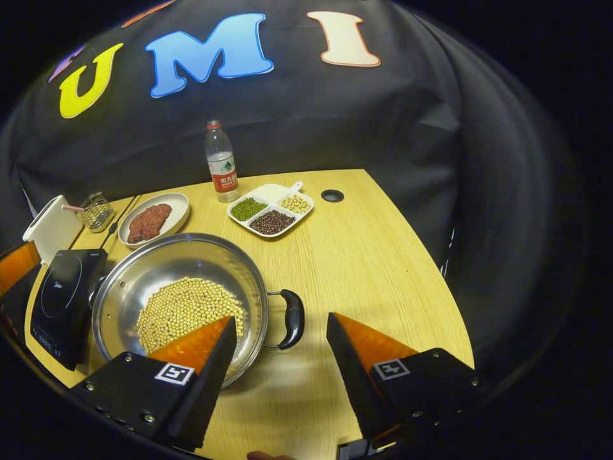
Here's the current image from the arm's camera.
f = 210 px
What is the depth value of the spot at (216, 220)? 0.431m
Measure the spot at (216, 220) to the spot at (142, 168), straight line. 0.384m
Can you tell how far the spot at (142, 168) is from the camera? 0.477m
